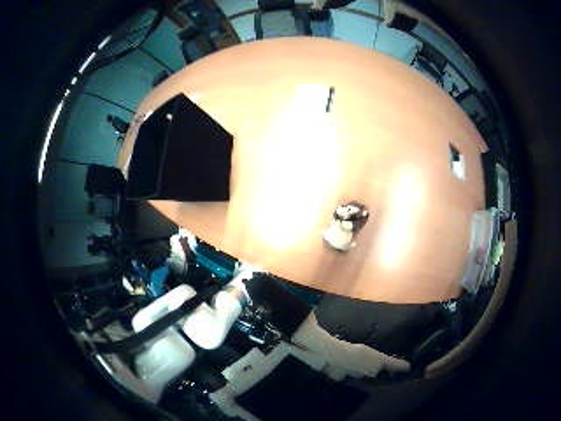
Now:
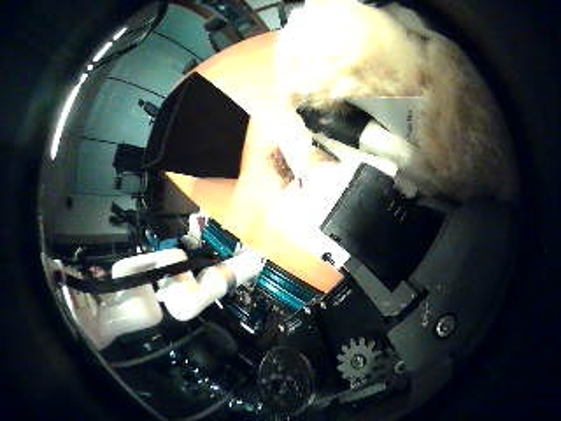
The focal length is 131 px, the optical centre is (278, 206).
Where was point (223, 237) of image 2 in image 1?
[219, 259]
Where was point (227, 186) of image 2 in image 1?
[215, 209]
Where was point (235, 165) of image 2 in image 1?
[225, 189]
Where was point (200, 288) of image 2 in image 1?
[218, 315]
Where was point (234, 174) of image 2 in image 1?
[224, 198]
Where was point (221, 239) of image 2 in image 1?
[217, 261]
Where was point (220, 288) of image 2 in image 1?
[236, 311]
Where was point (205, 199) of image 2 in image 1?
[196, 224]
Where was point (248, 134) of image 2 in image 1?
[233, 155]
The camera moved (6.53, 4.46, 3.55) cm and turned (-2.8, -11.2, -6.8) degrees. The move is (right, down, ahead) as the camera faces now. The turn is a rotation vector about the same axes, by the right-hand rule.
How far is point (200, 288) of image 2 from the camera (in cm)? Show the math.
In image 1: (218, 315)
Lens distortion: too large to triangulate
Estimated depth ≈ 26.1 cm
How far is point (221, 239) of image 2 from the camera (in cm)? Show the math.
In image 1: (217, 261)
Lens distortion: too large to triangulate
Estimated depth ≈ 56.7 cm
